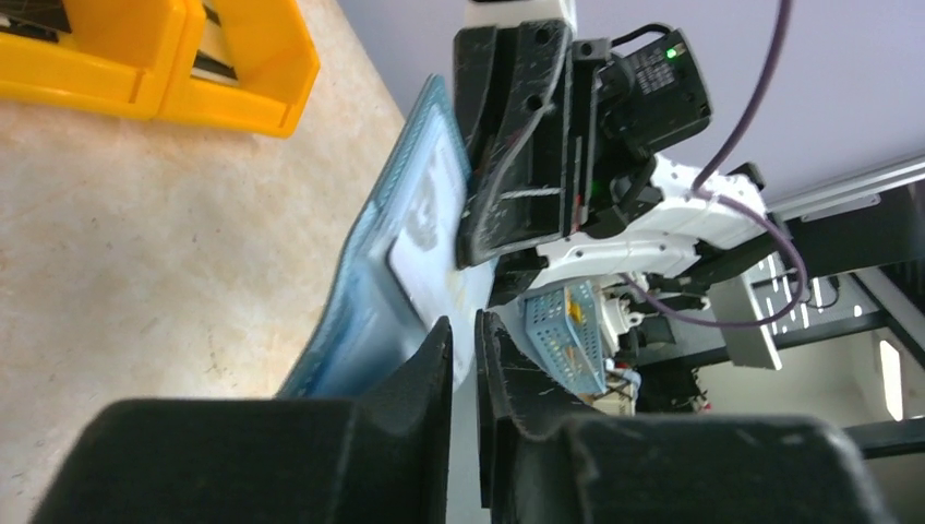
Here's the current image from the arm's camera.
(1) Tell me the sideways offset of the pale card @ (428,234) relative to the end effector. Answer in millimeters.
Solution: 13 mm left
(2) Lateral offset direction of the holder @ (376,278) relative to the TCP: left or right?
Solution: left
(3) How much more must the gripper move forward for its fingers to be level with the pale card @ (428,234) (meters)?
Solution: 0.022 m
